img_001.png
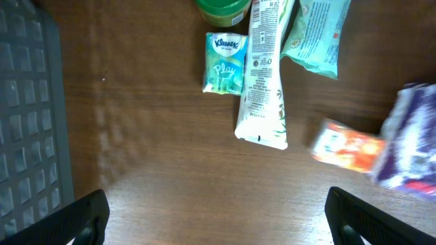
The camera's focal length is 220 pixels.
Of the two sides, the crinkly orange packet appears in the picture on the right.
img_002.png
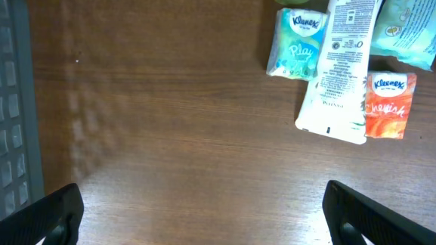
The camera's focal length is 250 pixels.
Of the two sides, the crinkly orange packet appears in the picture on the right.
